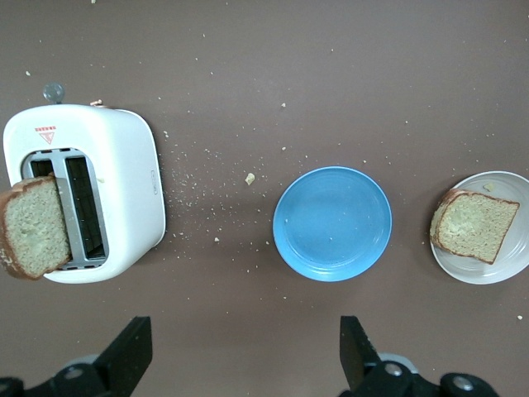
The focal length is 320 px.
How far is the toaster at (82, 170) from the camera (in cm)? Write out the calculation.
Actual size ≈ 21.5 cm
Endpoints: (72, 104), (100, 281)
Apparent size = √((100 - 72)² + (281 - 104)²) = 179 px
Depth = focal length × actual size / apparent size = 320 × 21.5 / 179 = 38.4 cm
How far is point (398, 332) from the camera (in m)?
0.59
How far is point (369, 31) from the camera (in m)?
0.49
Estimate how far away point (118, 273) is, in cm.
41.1
